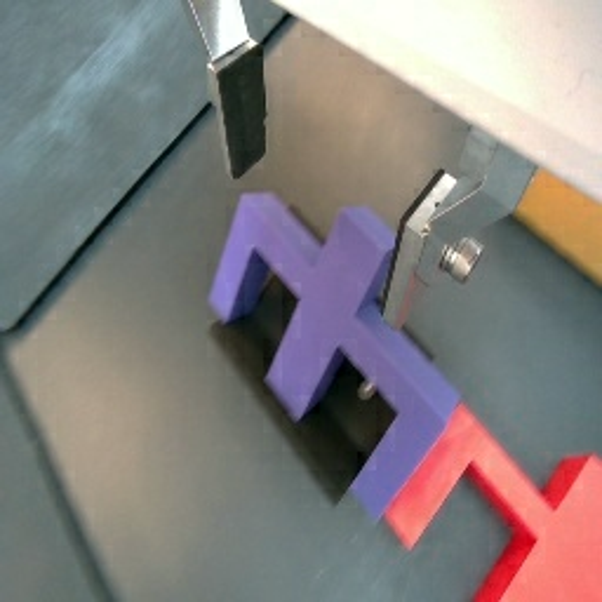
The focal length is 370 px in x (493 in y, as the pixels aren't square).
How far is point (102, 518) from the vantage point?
0.876 feet

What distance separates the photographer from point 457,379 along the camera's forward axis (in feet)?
0.834

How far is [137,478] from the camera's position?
271mm

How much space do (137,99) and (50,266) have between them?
5.25 inches

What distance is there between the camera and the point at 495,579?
211 mm

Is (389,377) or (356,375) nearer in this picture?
(389,377)

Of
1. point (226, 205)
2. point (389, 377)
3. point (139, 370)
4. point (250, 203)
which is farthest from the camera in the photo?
point (226, 205)

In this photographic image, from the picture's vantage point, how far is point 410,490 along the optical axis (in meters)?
0.213

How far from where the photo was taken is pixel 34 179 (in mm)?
303

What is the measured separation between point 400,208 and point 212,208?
0.525 ft

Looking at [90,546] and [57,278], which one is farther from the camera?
[57,278]

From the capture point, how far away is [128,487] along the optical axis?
0.270m

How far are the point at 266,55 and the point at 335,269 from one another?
0.235m

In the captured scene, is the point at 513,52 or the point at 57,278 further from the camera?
the point at 57,278

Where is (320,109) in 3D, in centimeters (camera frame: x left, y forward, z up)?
(-2.4, 33.3, 13.0)

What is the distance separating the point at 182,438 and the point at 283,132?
21.3 cm

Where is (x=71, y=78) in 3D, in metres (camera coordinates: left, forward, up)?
(0.185, 0.302, 0.139)

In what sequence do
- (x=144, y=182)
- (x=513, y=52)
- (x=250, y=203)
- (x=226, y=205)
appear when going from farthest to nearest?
1. (x=144, y=182)
2. (x=226, y=205)
3. (x=250, y=203)
4. (x=513, y=52)

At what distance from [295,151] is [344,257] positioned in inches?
6.03

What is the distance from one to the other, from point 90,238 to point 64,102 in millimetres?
88

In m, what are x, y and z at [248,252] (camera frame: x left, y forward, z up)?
(0.030, 0.237, 0.023)

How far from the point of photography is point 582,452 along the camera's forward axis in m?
0.231

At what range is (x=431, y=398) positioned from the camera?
187 millimetres
